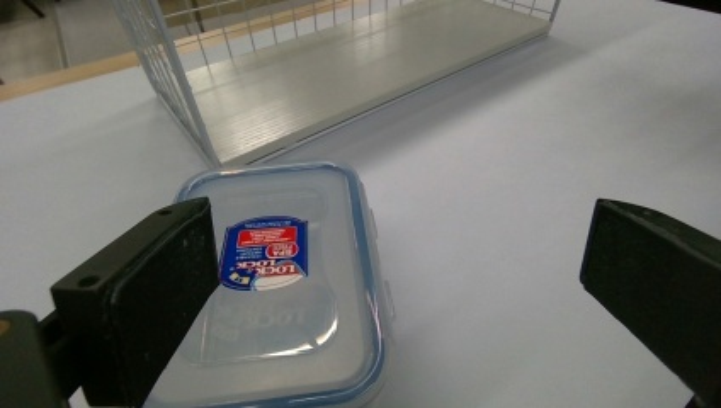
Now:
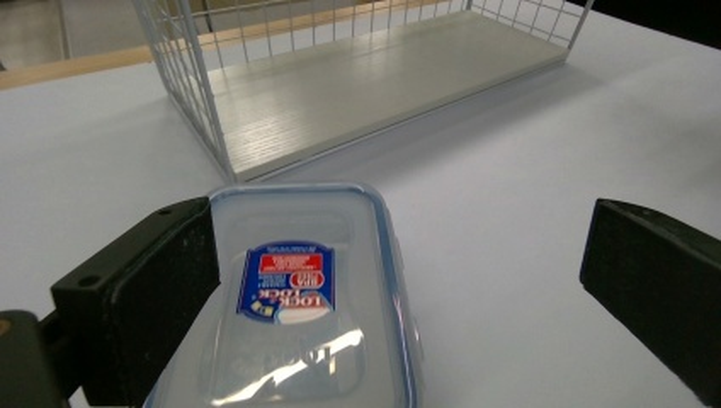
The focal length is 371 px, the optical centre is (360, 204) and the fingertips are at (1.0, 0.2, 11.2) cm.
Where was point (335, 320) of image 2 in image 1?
[308, 285]
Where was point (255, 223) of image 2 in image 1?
[234, 203]
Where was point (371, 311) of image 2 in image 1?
[343, 276]
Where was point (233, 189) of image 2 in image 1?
[214, 174]
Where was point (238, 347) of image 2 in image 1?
[217, 313]
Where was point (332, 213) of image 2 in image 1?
[307, 189]
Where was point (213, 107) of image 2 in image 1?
[194, 104]
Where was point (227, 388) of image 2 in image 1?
[207, 350]
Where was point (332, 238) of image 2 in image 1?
[307, 212]
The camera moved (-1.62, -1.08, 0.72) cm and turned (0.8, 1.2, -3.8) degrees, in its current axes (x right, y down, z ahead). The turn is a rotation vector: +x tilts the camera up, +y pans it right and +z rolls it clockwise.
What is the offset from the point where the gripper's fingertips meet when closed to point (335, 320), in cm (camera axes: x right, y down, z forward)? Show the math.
Match in image 1: (308, 285)
Lens distortion: small
Corrected for the turn = (308, 285) rotated by (-0.8, -1.2, 3.8) degrees = (294, 287)
Disparity in x = 294 - 335 = -41 px
Pixels from centre = 294 - 360 = -66 px
Depth = (focal length · move right - pixels from centre · move ahead) / disparity = (371 · (-1.62) - (-66) · 0.72) / (-41) = (-601.02 - (-47.52)) / (-41) = -553.5 / (-41) = 13.5 cm
Right of the camera = (x - centre x) · depth / focal length = (335 - 360) · 13.5 / 371 = -0.9 cm
Down from the camera = (y - centre y) · depth / focal length = (320 - 204) · 13.5 / 371 = 4.2 cm
Offset = (right, down, depth) - fingertips = (-0.9, 4.2, 13.5) - (1.0, 0.2, 11.2) = (-1.9, 4.0, 2.3) cm
Would closing now pinch that exact spot? no
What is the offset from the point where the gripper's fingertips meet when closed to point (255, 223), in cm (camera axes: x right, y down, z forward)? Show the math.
Match in image 1: (234, 203)
Lens distortion: small
Corrected for the turn = (234, 203) rotated by (-0.8, -1.2, 3.8) degrees = (225, 200)
Disparity in x = 225 - 255 = -30 px
Pixels from centre = 225 - 360 = -135 px
Depth = (focal length · move right - pixels from centre · move ahead) / disparity = (371 · (-1.62) - (-135) · 0.72) / (-30) = (-601.02 - (-97.2)) / (-30) = -503.82 / (-30) = 16.8 cm
Right of the camera = (x - centre x) · depth / focal length = (255 - 360) · 16.8 / 371 = -4.8 cm
Down from the camera = (y - centre y) · depth / focal length = (223 - 204) · 16.8 / 371 = 0.9 cm
Offset = (right, down, depth) - fingertips = (-4.8, 0.9, 16.8) - (1.0, 0.2, 11.2) = (-5.8, 0.7, 5.6) cm
Would closing now pinch that exact spot? no
